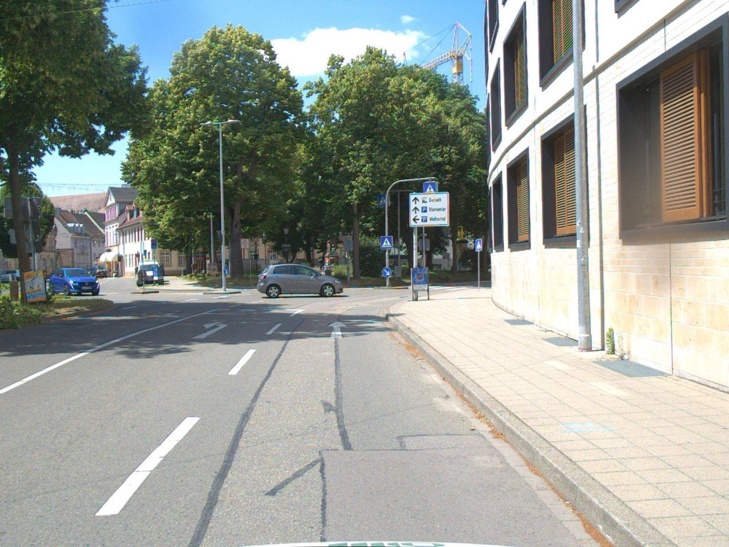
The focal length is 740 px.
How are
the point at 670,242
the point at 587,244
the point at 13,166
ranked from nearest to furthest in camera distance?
the point at 670,242 → the point at 587,244 → the point at 13,166

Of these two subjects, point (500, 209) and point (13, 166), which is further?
point (13, 166)

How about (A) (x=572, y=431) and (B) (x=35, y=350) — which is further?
(B) (x=35, y=350)

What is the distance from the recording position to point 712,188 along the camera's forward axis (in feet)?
27.5

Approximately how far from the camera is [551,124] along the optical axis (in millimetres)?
13914

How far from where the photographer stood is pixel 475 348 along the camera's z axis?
11852 millimetres

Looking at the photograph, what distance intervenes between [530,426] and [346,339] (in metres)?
8.88

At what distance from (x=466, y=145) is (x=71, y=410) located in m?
57.2

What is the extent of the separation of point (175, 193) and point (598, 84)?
39.0 m

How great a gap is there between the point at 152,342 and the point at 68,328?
414 centimetres

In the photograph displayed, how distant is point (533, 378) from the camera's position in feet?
28.6

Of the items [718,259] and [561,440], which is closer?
[561,440]

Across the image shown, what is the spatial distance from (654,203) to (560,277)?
3.72 meters

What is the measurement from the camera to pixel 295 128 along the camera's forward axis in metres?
49.7

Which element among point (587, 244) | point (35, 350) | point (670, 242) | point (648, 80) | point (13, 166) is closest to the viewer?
point (670, 242)

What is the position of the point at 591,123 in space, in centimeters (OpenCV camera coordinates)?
(356, -224, 1162)

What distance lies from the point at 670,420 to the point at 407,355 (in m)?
6.30

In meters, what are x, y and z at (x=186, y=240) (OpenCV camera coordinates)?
(-18.33, -3.26, 75.32)

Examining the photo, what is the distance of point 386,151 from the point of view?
52.5 m

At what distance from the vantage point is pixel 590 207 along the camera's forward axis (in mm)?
11718

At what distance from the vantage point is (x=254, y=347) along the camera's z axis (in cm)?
1334

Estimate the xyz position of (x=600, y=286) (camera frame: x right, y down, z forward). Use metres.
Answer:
(3.63, 0.19, 11.40)

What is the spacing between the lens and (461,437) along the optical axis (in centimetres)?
638
